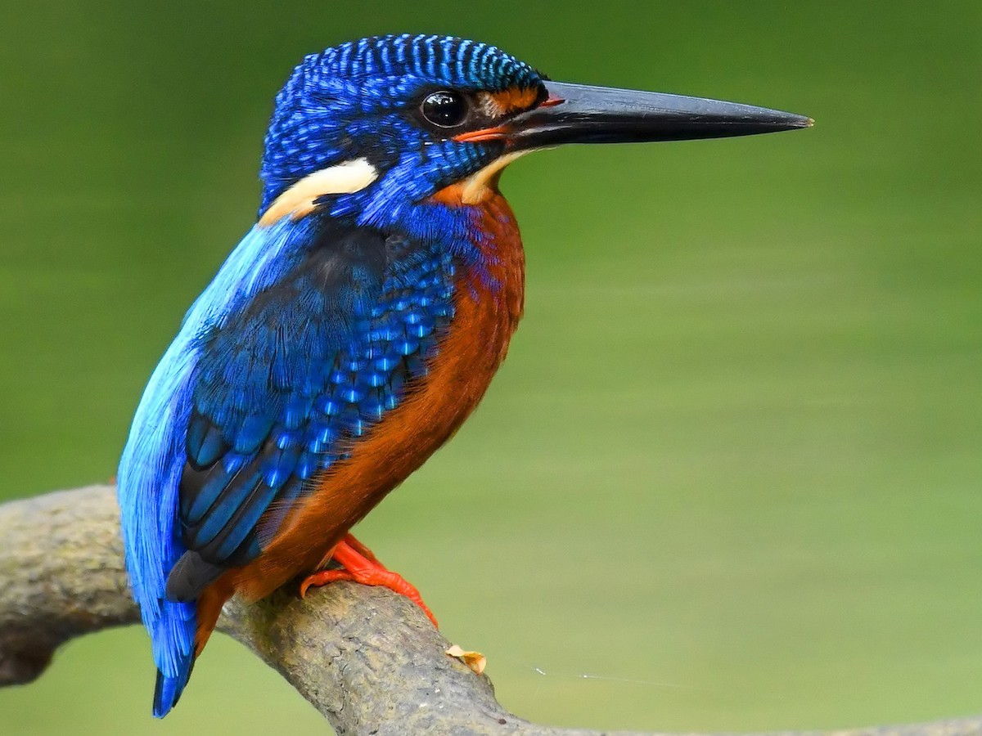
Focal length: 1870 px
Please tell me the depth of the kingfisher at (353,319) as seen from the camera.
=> 28.0 cm
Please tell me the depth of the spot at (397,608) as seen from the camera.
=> 29.0 cm
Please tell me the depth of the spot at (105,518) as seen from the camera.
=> 32.8 cm
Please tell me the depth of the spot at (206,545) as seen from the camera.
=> 27.5 cm
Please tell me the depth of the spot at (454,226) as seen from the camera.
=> 28.8 cm
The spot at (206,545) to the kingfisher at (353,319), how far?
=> 4.0 cm
